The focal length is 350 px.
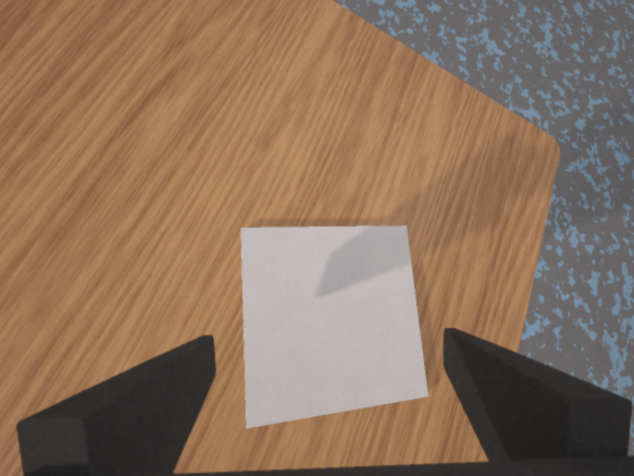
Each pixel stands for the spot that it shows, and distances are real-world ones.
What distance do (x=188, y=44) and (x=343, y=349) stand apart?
7.20 inches

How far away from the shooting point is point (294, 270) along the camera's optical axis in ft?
0.571

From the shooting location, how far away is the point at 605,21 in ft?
0.952

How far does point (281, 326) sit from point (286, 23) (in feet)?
0.585

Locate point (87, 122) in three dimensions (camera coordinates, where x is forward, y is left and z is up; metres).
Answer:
(0.173, 0.109, 0.055)

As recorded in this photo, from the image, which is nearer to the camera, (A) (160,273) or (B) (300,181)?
(A) (160,273)

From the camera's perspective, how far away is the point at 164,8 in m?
0.195

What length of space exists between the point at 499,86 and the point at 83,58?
0.258 m

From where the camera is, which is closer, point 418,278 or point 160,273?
point 160,273

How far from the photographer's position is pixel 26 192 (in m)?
0.161

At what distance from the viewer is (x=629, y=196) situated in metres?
0.250

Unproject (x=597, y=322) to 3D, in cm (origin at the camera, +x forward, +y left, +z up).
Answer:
(21.7, -18.6, -5.7)

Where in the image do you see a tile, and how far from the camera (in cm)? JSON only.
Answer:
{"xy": [328, 321], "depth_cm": 17.2}

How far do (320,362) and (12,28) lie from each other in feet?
0.715

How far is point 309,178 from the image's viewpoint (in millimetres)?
193

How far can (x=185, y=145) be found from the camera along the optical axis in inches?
7.13

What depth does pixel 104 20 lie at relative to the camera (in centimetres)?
18.6
